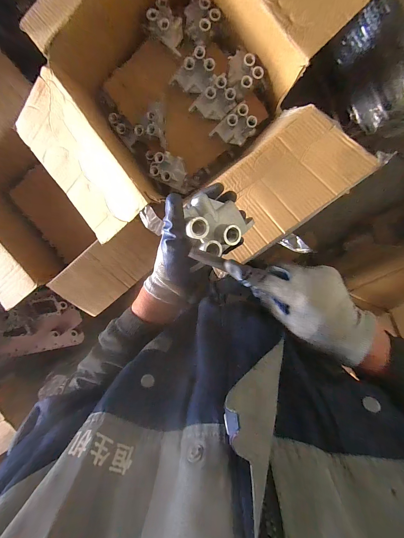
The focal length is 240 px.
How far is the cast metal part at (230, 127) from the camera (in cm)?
62.0
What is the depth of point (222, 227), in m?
0.302
